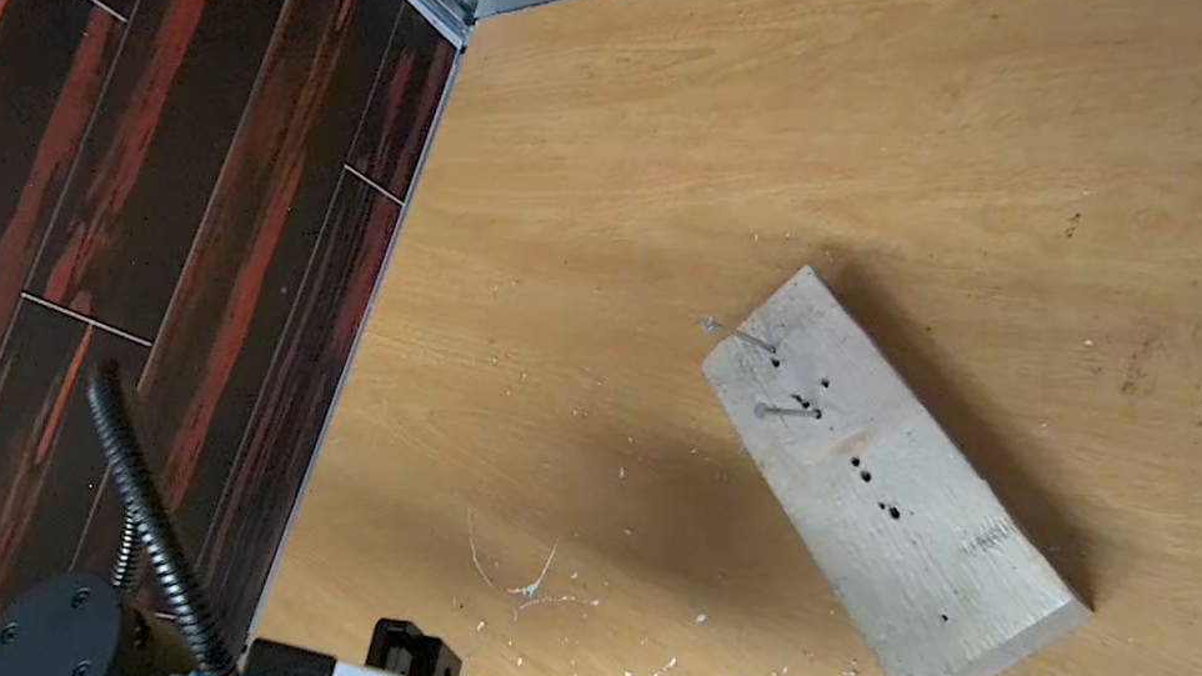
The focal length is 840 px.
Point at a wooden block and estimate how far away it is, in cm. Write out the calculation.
Pixel: (942, 579)
Endpoints: (738, 334), (1007, 668)
Apparent size = sqrt((1007 - 738)**2 + (668 - 334)**2) = 429 px
True size ~ 19.9 cm
Distance = focal length * true size / apparent size = 840 * 19.9 / 429 = 39.0 cm
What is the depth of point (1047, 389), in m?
0.390
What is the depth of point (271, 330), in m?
0.836
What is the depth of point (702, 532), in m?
0.497
